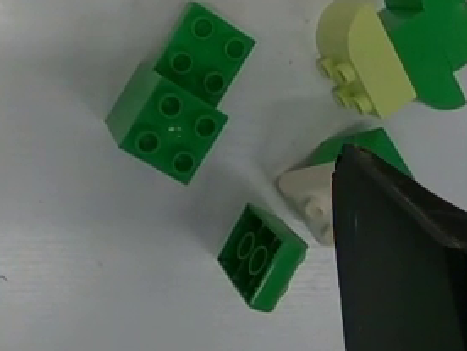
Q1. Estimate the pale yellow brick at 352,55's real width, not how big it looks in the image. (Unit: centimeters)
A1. 3 centimeters.

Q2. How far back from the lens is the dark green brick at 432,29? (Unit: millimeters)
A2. 281 millimeters.

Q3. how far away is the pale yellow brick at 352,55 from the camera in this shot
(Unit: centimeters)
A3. 28 centimeters.

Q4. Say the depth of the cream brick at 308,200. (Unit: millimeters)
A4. 289 millimeters.

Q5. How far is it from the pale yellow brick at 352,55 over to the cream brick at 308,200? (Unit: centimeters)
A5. 7 centimeters.

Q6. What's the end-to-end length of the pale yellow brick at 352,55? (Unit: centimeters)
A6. 5 centimeters.

